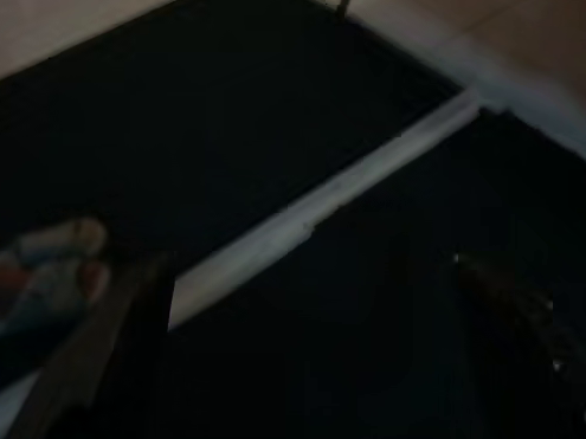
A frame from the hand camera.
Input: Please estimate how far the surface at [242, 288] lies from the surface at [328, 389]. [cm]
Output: approximately 13.3 centimetres
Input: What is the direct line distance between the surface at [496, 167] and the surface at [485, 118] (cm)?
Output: approximately 8.4 centimetres
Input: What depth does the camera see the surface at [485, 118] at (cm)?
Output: approximately 61.1 centimetres
